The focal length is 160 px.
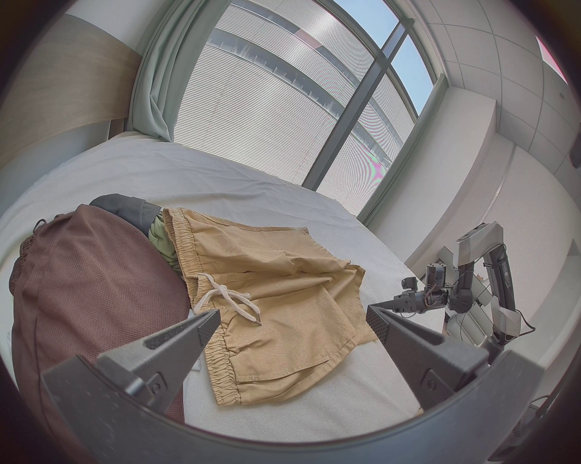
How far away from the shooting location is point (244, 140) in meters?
1.060

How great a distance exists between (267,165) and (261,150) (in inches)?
5.45

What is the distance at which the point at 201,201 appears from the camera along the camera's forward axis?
418 mm

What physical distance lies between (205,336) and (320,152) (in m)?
1.651

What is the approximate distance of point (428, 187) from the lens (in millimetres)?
1501

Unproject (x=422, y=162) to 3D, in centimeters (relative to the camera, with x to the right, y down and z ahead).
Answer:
(170.2, -90.3, 152.8)

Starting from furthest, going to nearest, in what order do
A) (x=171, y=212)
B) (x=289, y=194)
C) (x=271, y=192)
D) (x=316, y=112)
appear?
(x=316, y=112), (x=289, y=194), (x=271, y=192), (x=171, y=212)

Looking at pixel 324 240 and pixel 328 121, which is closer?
pixel 324 240

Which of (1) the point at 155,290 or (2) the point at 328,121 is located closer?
(1) the point at 155,290

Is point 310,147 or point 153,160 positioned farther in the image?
point 310,147

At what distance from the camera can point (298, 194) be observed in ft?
3.492

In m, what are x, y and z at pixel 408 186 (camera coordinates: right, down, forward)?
(1.531, -0.604, 1.684)

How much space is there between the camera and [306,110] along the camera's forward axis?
1114mm

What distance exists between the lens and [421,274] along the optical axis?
1.886 m

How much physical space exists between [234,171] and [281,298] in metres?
0.786

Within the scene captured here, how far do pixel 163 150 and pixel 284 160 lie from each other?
0.967m

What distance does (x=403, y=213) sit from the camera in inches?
68.56

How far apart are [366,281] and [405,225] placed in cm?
171.6

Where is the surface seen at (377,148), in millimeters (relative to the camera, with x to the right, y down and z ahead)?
(1002, -975, 1532)

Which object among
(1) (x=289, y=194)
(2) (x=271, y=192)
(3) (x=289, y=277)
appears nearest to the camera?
(3) (x=289, y=277)

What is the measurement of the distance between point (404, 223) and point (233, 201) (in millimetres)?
2047

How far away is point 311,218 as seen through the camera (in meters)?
0.781

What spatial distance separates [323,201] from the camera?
1.272 m
